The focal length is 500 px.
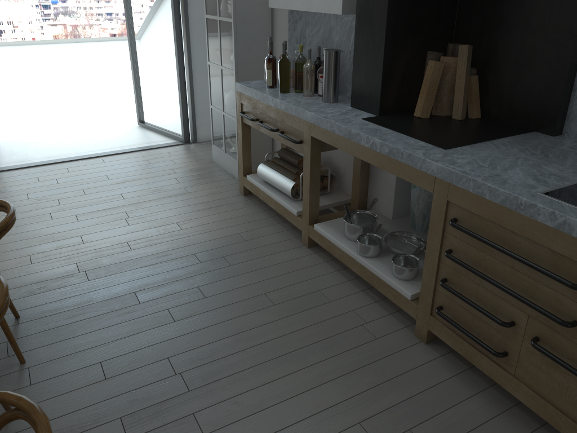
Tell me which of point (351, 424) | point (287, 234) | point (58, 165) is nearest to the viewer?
point (351, 424)

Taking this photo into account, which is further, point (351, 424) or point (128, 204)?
point (128, 204)

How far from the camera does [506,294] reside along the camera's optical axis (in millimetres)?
2076

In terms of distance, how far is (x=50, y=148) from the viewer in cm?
552

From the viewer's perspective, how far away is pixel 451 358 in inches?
97.9

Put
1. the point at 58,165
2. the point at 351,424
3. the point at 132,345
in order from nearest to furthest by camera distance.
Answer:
the point at 351,424
the point at 132,345
the point at 58,165

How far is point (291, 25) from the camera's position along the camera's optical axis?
4023mm

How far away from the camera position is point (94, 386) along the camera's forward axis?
7.55 ft

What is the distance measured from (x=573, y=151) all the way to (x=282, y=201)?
193 cm

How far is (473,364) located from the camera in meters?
2.45

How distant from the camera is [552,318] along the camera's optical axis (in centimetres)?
185

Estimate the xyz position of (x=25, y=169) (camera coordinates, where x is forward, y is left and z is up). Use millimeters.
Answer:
(4915, 2592, 316)

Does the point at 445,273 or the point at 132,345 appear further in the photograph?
the point at 132,345

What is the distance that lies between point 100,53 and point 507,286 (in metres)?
8.21

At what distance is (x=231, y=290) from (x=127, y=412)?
100 centimetres

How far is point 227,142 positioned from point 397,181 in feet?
59.6

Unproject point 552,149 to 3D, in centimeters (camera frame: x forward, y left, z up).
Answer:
(246, -130, 26)

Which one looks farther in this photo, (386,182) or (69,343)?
(386,182)

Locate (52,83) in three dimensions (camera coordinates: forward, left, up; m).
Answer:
(8.35, 3.94, 1.97)

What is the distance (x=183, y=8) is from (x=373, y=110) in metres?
3.00

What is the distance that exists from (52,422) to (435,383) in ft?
5.58

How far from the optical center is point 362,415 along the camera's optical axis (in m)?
2.16

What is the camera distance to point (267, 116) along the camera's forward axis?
366 cm
